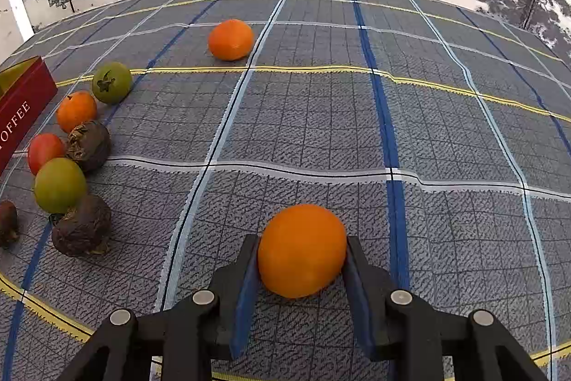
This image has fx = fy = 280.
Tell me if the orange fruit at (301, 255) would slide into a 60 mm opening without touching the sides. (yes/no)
yes
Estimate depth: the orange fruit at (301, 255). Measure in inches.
3.9 in
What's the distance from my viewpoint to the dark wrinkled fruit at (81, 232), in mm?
103 mm
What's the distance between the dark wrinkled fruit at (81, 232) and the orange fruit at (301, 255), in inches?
4.1 in
